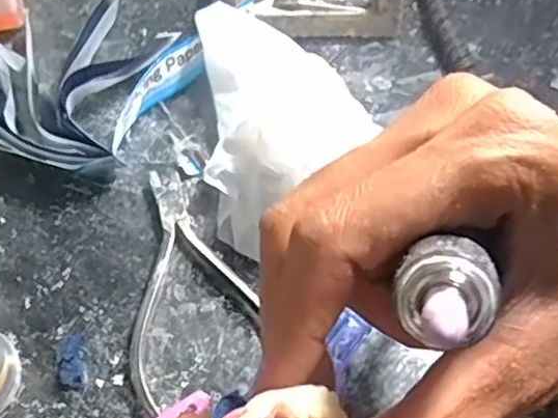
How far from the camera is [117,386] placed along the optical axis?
0.907 ft

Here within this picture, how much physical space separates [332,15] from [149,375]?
210 millimetres

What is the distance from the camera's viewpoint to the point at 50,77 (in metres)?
0.352

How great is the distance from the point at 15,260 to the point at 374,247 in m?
0.220

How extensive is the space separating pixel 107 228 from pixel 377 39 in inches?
6.96

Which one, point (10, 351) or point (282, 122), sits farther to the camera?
point (282, 122)

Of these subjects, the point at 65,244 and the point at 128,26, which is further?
the point at 128,26

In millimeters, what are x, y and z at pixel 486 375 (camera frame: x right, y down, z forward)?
(43, 35, 141)

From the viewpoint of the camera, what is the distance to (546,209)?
0.135 metres

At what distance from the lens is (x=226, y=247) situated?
0.312 meters

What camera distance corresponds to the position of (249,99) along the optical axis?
31.9cm

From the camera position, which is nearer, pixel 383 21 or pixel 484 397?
pixel 484 397

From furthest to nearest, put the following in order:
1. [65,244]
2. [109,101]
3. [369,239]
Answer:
1. [109,101]
2. [65,244]
3. [369,239]

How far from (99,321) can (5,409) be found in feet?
0.179

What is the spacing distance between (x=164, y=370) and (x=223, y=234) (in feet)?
0.230

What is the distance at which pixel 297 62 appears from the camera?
32.6 centimetres

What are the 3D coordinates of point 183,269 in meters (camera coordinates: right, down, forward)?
(-0.045, 0.028, 0.306)

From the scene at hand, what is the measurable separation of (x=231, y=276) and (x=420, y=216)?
17.4 centimetres

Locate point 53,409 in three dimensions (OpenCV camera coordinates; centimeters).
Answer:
(-9.7, 8.6, 27.1)

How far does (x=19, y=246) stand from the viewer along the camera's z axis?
305mm

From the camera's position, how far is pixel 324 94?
0.322 metres

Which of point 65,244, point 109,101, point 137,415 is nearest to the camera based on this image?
point 137,415

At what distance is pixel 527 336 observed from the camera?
143 mm
